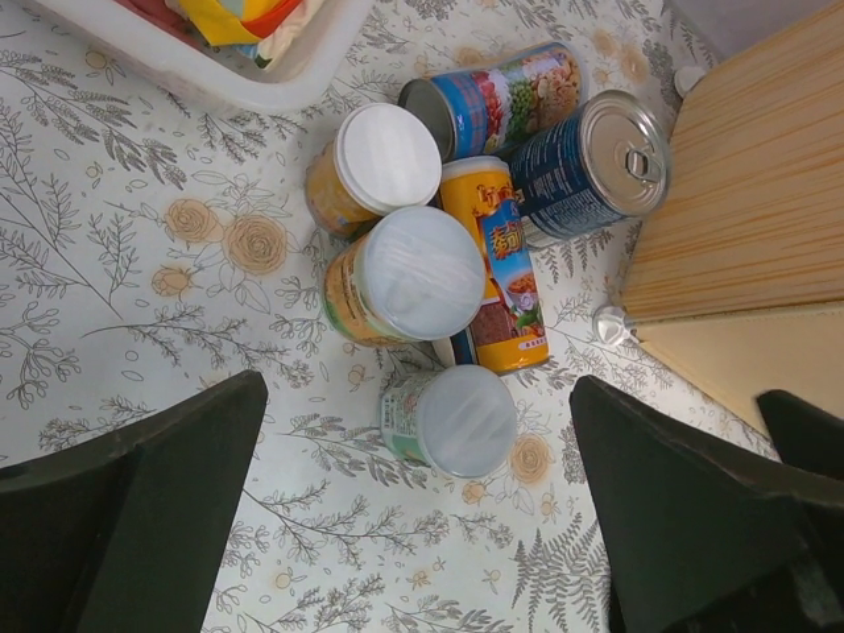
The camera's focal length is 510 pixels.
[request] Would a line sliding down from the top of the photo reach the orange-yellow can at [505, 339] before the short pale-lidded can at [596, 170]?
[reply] no
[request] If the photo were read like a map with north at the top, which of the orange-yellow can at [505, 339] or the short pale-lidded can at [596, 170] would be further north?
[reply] the short pale-lidded can
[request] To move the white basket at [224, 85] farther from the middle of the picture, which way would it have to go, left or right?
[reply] left
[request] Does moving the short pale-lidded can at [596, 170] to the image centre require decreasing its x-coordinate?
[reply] yes
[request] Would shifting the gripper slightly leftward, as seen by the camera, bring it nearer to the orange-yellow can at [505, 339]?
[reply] no
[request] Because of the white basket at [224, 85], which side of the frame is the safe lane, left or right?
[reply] right
